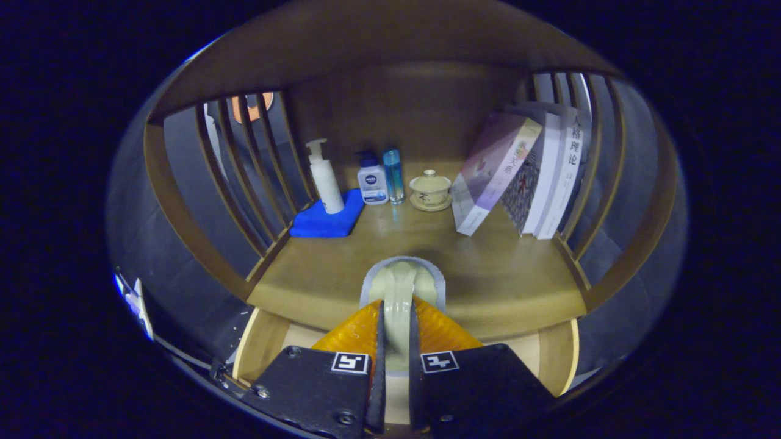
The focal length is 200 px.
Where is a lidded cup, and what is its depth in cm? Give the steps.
Position in the image: (431, 189)
Edges: (411, 190), (448, 190)
Apparent size = 448 - 411 = 37 px
True size ≈ 7.2 cm
Depth = focal length * true size / apparent size = 200 * 7.2 / 37 = 38.9 cm
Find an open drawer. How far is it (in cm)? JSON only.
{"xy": [265, 341], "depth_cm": 21.8}
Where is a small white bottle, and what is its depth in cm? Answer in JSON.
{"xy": [372, 183], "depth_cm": 40.6}
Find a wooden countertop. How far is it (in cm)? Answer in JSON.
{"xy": [506, 274], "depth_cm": 24.2}
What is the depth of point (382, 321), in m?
0.109
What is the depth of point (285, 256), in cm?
32.0
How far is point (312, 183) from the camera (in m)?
0.468
